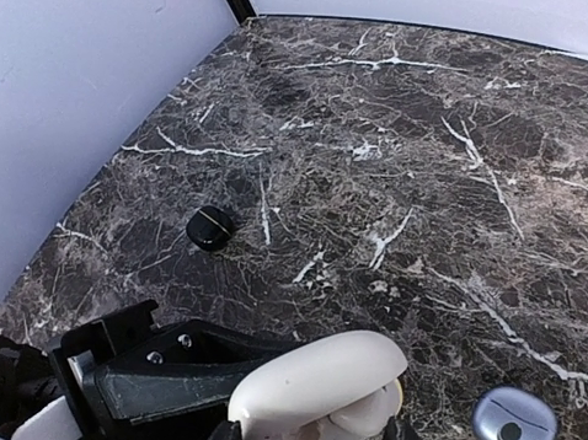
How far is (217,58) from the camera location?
688 mm

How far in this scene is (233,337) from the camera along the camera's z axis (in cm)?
16.7

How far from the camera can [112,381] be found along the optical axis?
0.435 ft

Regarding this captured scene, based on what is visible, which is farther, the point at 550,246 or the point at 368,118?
the point at 368,118

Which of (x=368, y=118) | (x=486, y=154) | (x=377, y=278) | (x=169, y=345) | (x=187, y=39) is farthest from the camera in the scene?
(x=187, y=39)

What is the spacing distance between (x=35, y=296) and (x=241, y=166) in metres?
0.351

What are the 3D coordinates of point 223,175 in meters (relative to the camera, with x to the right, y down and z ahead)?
(-0.085, -0.054, 0.503)

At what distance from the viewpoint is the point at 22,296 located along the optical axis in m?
0.530

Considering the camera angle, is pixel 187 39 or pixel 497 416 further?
pixel 187 39

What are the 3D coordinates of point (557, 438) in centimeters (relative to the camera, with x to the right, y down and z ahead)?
(18.5, 15.4, 22.9)

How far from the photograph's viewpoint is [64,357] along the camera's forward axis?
145 mm

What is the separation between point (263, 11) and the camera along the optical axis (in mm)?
756

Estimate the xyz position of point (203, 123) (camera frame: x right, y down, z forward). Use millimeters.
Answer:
(-129, -138, 583)

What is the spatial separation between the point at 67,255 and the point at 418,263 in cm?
46.9

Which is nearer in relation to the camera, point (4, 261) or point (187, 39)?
point (4, 261)

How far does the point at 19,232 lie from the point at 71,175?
0.131 meters

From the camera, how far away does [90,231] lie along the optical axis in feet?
1.789

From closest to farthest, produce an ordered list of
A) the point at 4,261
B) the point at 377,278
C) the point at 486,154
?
the point at 377,278, the point at 486,154, the point at 4,261

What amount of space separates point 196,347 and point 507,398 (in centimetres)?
20.8

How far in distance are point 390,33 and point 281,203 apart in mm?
311

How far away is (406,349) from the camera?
31.2cm

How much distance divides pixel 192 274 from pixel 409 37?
1.378 ft

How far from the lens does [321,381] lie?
0.334ft
